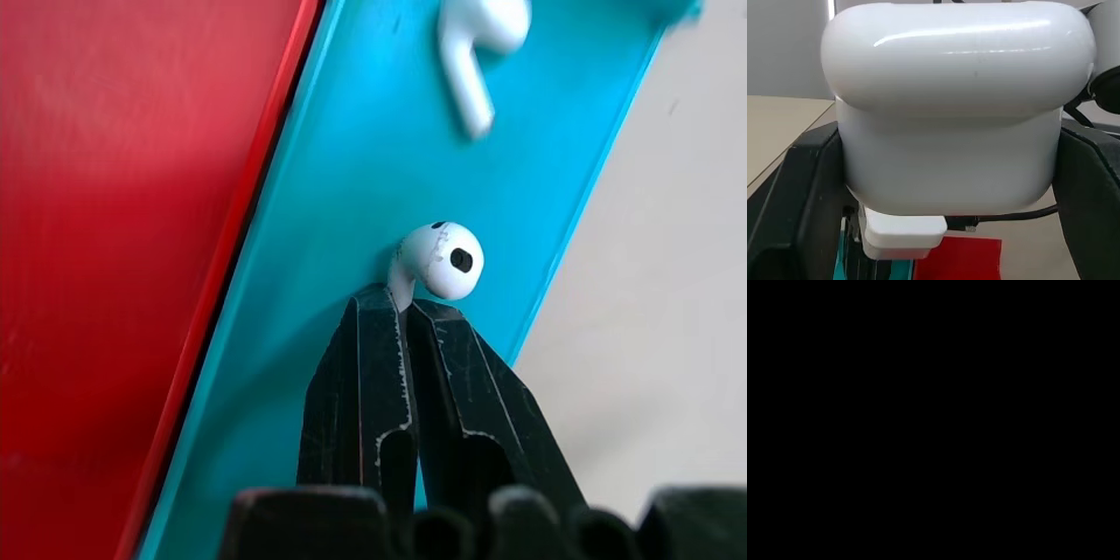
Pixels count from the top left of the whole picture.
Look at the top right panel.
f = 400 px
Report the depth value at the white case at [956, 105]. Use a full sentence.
The white case at [956, 105] is at a depth of 7.6cm.
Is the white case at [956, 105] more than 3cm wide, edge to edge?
yes
